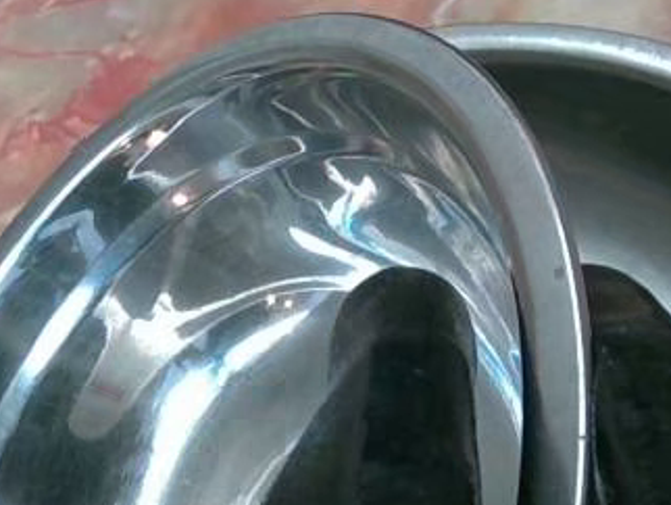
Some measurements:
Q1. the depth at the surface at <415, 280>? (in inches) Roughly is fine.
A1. Roughly 3 in

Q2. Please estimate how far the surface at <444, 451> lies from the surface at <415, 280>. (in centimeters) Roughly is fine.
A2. Roughly 2 cm

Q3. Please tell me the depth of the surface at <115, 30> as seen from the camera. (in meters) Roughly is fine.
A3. Roughly 0.28 m

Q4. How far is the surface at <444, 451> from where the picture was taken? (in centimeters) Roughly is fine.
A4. Roughly 6 cm

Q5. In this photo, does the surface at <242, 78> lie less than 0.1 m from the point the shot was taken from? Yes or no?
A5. No

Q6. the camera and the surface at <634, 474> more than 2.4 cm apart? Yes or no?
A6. Yes

